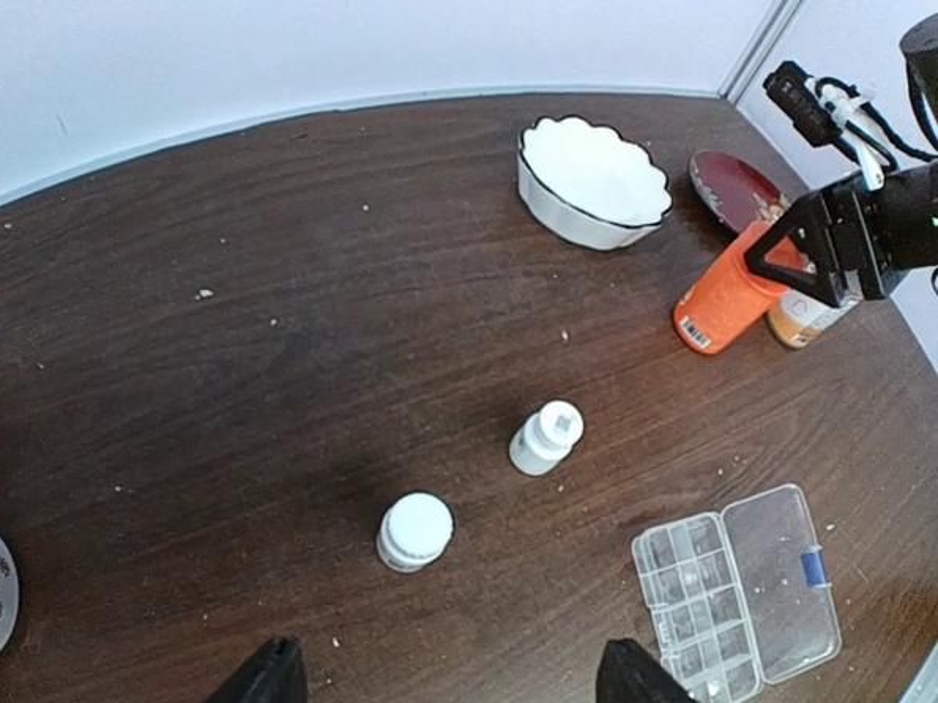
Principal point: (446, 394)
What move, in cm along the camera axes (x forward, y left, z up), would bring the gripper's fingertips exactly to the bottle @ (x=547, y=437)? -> (18.5, -5.2, 3.0)
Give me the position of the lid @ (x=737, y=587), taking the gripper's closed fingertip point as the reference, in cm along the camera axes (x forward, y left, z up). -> (20.9, -19.1, -7.5)
